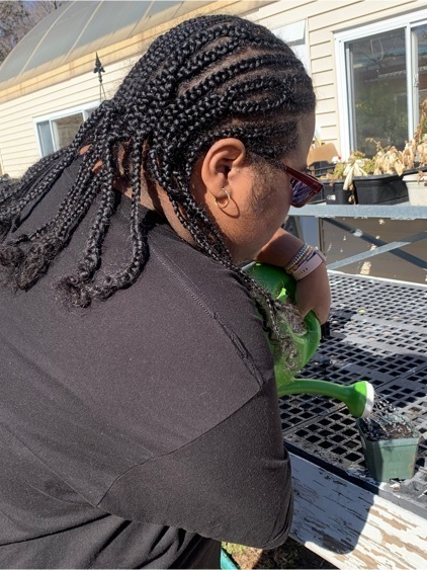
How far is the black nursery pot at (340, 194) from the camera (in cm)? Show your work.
Endpoints: (323, 192), (352, 192)
Physical size ~ 22.8 cm
Size in the image = 352 - 323 = 29 px
Focal length ~ 570 px
Distance = focal length * physical size / size in the image = 570 * 22.8 / 29 = 448.1 cm
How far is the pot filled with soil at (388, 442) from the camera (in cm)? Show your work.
Endpoints: (390, 411), (390, 481)
Physical size ~ 16.9 cm
Size in the image = 481 - 411 = 70 px
Distance = focal length * physical size / size in the image = 570 * 16.9 / 70 = 137.6 cm
